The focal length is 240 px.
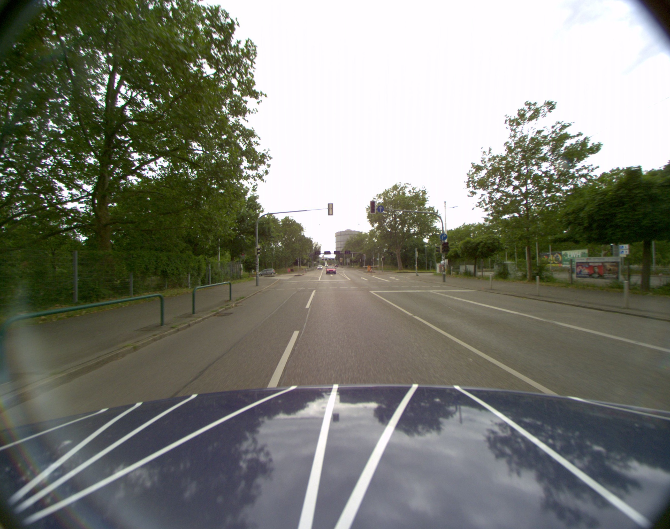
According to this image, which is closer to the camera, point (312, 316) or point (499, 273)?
point (312, 316)

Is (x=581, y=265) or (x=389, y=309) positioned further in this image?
(x=581, y=265)

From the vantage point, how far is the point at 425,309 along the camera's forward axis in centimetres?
898

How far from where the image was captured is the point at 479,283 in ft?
60.2

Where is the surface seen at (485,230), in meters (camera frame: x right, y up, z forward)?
(39.38, 9.73, 62.28)

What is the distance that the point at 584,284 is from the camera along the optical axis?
42.7 feet

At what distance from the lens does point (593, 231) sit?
34.2 feet

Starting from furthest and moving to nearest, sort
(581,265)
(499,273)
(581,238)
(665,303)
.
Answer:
(499,273) > (581,265) > (581,238) > (665,303)

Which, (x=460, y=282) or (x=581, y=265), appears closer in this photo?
(x=581, y=265)

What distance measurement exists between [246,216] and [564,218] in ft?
77.2

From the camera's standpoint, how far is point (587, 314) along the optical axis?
798 cm

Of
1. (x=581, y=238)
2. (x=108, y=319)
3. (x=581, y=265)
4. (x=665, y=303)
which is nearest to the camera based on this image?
(x=108, y=319)

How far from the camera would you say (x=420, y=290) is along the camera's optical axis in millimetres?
15603

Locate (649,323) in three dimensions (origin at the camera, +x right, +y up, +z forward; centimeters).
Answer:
(866, -155, 651)

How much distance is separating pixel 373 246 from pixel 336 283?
49.6 meters

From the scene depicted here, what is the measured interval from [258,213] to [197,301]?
1499 centimetres

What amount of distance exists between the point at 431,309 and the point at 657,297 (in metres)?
9.22

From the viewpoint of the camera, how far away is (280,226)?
64.4 meters

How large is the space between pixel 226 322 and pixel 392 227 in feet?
120

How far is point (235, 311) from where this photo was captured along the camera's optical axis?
358 inches

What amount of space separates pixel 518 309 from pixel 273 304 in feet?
31.9

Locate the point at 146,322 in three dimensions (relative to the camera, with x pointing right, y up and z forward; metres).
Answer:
(-5.73, -1.66, 7.11)

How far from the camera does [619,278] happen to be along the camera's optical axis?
11.4m
